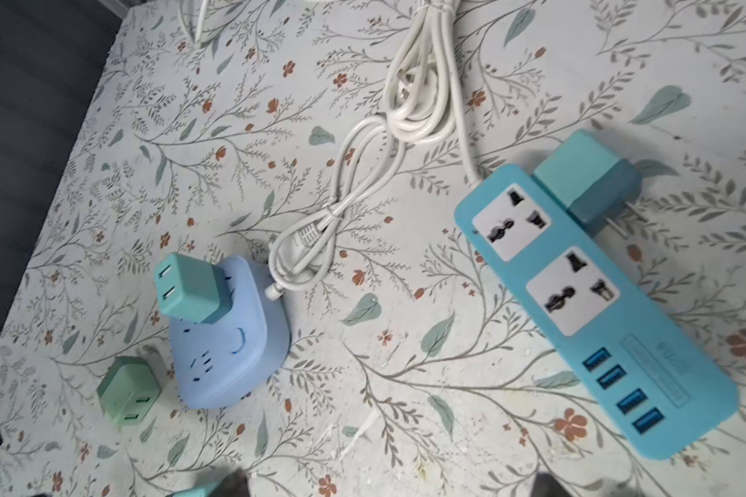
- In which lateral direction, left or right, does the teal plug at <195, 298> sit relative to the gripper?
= left
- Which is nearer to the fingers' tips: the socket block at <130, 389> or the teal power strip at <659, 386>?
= teal power strip
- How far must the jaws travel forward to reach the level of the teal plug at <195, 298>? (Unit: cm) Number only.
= 18.9
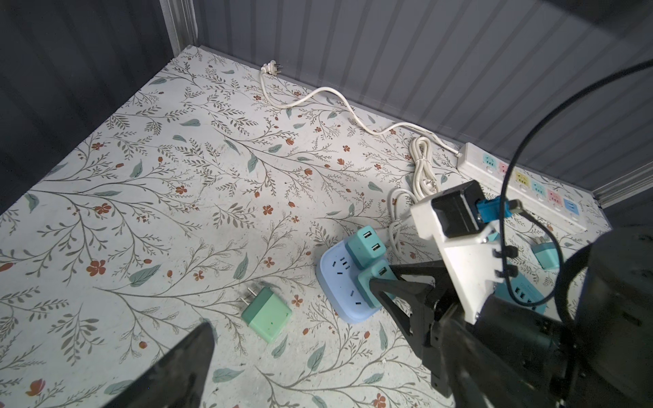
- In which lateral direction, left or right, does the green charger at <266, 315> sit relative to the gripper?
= left
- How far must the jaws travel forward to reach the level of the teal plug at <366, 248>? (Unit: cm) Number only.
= 17.0
